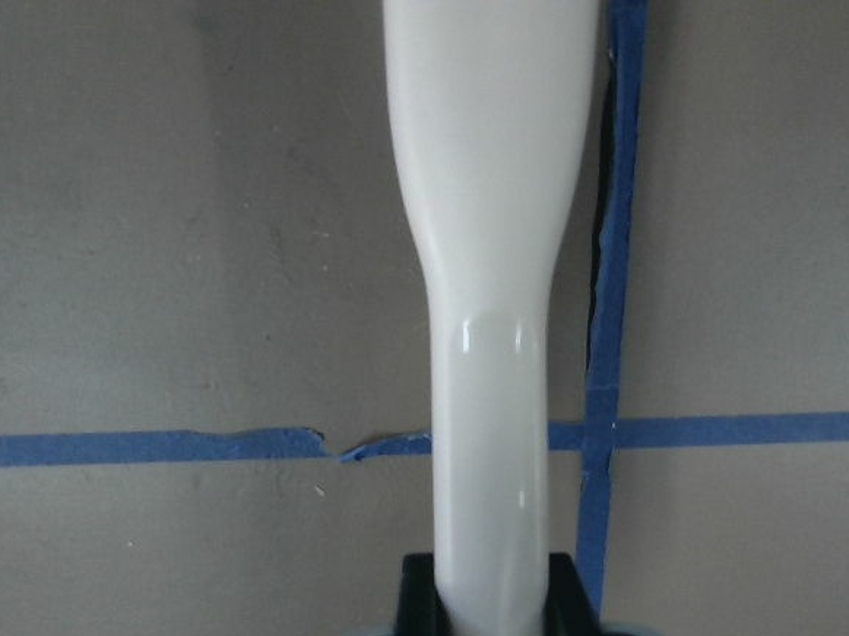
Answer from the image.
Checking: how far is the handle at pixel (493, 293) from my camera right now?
5.0 inches

